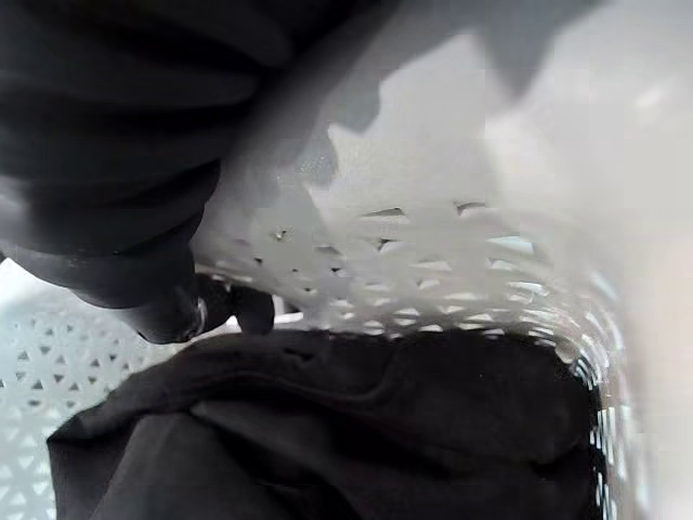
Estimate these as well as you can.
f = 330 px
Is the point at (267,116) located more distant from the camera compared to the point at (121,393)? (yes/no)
No.
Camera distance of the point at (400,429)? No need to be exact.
12 cm.
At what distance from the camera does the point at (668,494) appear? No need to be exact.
7 cm.
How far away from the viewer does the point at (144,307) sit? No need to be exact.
8 cm.
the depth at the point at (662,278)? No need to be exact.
6 cm.
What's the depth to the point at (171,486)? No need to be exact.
10 cm.
